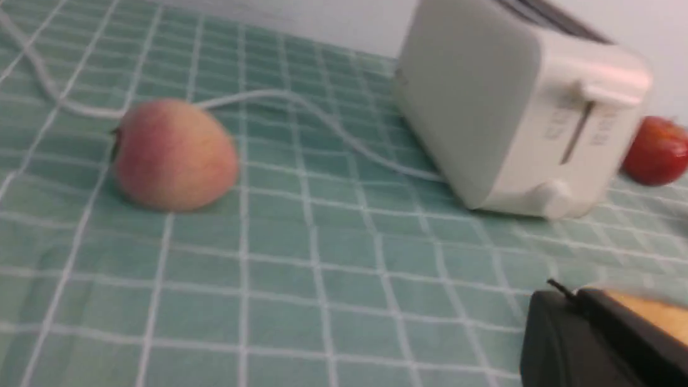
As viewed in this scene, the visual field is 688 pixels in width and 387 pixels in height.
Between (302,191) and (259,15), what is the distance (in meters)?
0.39

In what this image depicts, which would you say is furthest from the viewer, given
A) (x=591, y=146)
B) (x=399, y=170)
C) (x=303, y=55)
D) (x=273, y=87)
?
(x=303, y=55)

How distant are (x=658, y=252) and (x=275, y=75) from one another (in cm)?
42.2

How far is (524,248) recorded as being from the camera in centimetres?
46.4

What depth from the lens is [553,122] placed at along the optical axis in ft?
1.40

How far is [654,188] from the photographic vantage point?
66.7cm

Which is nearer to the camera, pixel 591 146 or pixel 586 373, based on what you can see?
pixel 586 373

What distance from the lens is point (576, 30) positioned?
1.529 ft

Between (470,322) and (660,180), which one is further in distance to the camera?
(660,180)

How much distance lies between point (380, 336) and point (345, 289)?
0.132ft

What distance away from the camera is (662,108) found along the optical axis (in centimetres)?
90.5

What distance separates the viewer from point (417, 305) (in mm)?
372

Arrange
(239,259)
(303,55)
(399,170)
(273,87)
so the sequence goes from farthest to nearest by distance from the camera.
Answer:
(303,55)
(273,87)
(399,170)
(239,259)

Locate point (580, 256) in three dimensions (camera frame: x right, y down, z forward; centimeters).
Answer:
(20.2, 5.4, 48.3)

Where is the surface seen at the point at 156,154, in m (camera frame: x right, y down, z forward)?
(-0.111, -0.023, 0.336)

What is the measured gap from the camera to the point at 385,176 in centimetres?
49.6

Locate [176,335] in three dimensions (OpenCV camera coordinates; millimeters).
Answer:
(-87, 74, 297)

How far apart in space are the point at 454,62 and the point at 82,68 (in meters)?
0.33

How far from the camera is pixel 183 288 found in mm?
323

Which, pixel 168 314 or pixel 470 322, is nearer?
pixel 168 314

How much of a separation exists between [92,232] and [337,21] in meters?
0.52

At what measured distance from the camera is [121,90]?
0.49 metres

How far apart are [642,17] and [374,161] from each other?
1.758ft
